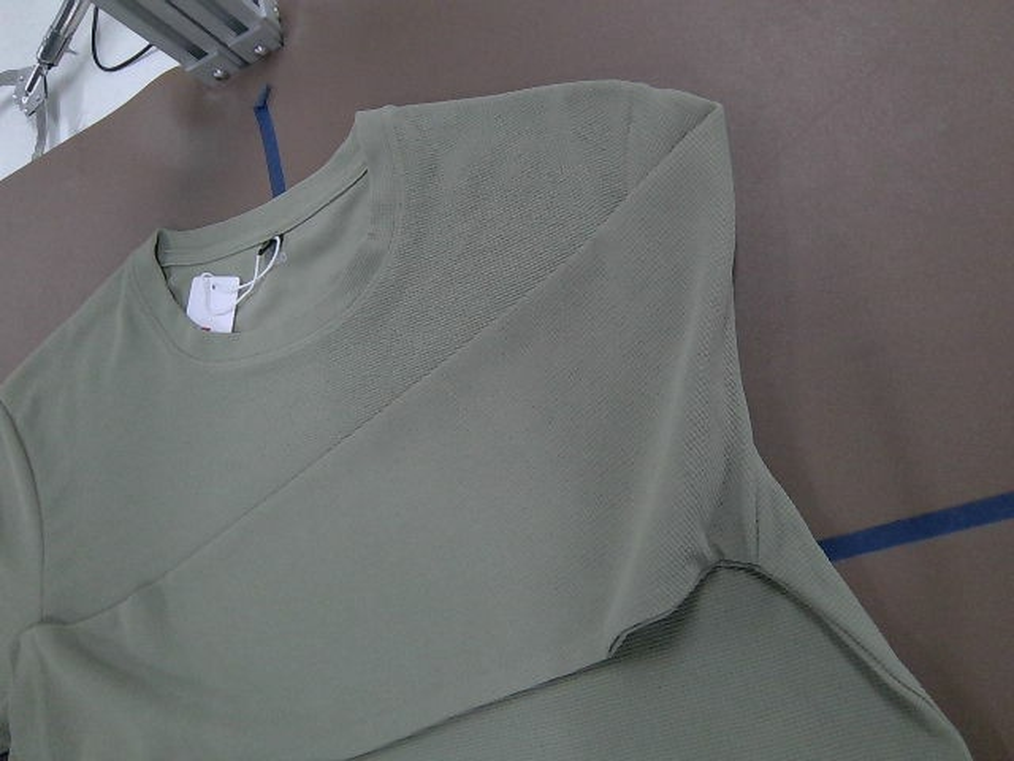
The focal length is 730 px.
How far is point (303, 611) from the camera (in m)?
0.403
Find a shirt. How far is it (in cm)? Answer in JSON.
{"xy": [452, 508], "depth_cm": 38.0}
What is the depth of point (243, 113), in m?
0.473
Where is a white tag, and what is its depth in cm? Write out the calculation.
Position in the image: (209, 308)
Endpoints: (209, 329), (215, 276)
Size in pixels = √((215 − 209)² + (329 − 276)²) = 53 px
True size ≈ 3.5 cm
Distance from the camera = focal length × true size ÷ size in pixels = 730 × 3.5 ÷ 53 = 48.2 cm
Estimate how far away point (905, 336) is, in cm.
31.7
